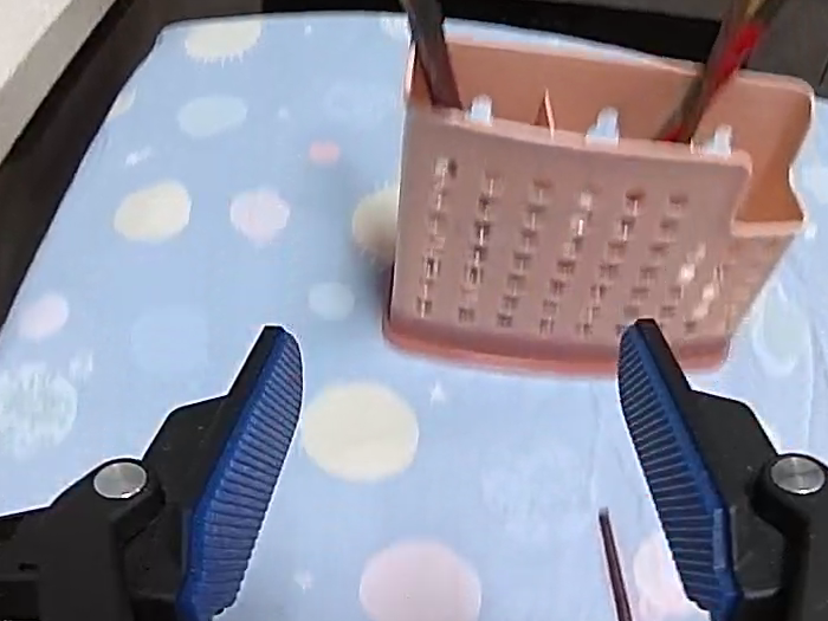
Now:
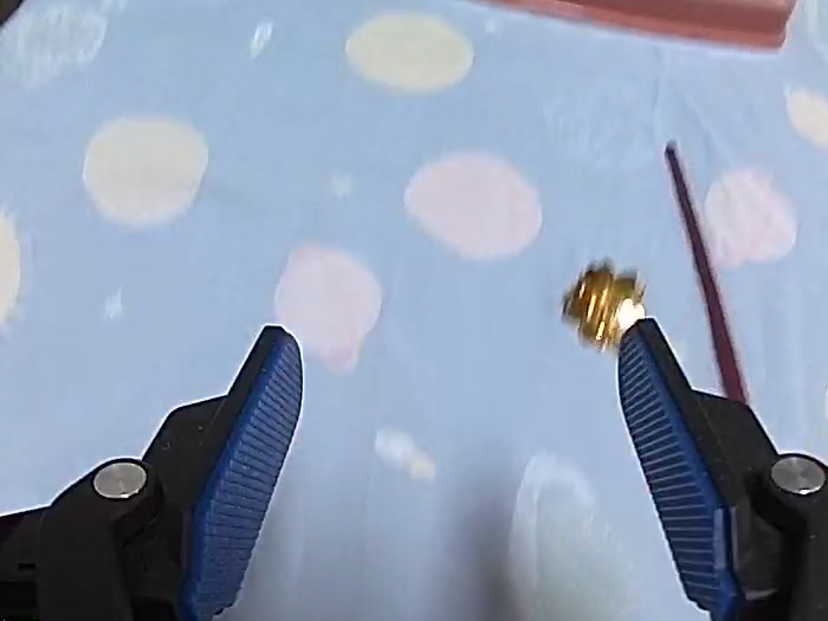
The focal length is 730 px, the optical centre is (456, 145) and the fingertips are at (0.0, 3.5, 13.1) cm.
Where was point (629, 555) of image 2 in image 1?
out of view
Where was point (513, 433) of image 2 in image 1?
out of view
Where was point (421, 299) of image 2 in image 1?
out of view
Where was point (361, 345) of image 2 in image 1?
out of view
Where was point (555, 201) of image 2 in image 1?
[493, 581]
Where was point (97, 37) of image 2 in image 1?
[69, 409]
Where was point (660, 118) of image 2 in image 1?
[595, 484]
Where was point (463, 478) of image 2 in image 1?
out of view
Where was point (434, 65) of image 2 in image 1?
[384, 446]
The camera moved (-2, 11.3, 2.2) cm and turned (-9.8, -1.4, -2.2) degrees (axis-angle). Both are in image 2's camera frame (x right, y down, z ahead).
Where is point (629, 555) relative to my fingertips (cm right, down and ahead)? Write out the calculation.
Match in image 1: out of view, so can't triangulate
Depth ~ 18.3 cm
Right of the camera ~ 5.0 cm
Down from the camera ~ 11.9 cm
Offset = (right, down, depth) - fingertips = (5.0, 11.9, 18.3) - (0.0, 3.5, 13.1) = (5.0, 8.4, 5.2) cm
If I closed now, would that point be between the fingertips? no
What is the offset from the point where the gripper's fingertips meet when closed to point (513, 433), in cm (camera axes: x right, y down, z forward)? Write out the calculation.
Match in image 1: out of view, so can't triangulate
Depth ~ 20.6 cm
Right of the camera ~ 1.7 cm
Down from the camera ~ 8.6 cm
Offset = (right, down, depth) - fingertips = (1.7, 8.6, 20.6) - (0.0, 3.5, 13.1) = (1.7, 5.1, 7.5) cm
If I closed now, would that point be between the fingertips? no
